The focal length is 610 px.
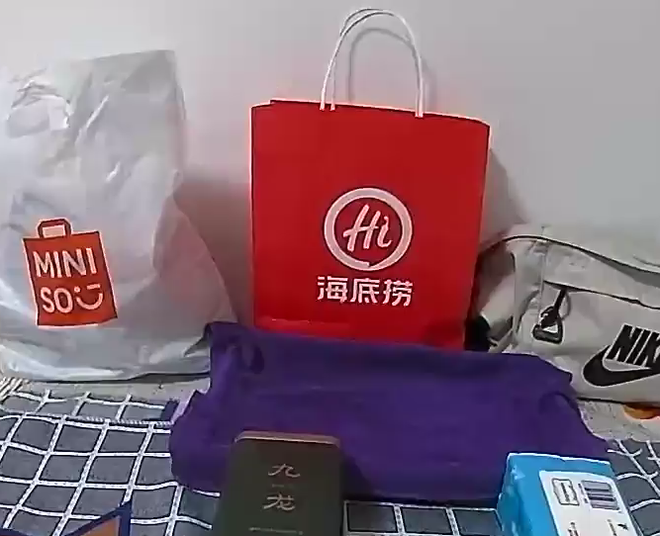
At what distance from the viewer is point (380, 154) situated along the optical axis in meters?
0.58

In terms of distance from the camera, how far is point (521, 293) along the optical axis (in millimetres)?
644

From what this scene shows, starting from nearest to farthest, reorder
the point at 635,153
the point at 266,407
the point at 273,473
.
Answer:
the point at 273,473 → the point at 266,407 → the point at 635,153

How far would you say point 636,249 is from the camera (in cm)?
65.6

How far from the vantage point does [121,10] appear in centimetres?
63.7

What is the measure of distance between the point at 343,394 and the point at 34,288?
318 millimetres

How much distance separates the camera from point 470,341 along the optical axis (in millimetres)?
697

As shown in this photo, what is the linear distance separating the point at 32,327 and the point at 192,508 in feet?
0.87

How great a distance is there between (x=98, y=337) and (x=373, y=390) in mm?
273

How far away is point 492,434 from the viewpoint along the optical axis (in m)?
0.54

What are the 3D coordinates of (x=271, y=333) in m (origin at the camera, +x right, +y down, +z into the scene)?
(-0.061, 0.068, 0.630)

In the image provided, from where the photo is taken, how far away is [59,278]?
1.707 feet

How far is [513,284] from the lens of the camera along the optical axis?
2.131 feet

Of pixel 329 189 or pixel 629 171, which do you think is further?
pixel 629 171

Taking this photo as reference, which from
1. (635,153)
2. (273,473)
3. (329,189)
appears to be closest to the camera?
(273,473)

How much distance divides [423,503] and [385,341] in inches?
8.57

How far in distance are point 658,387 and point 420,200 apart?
34.5 centimetres

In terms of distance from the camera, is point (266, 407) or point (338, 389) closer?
point (266, 407)

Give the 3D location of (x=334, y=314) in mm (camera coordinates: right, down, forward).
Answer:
(5, 49, 632)

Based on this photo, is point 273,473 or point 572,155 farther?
point 572,155

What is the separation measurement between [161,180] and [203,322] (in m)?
0.16

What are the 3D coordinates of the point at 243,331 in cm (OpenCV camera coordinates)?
(-8.7, 6.4, 61.5)

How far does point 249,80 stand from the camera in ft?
2.20
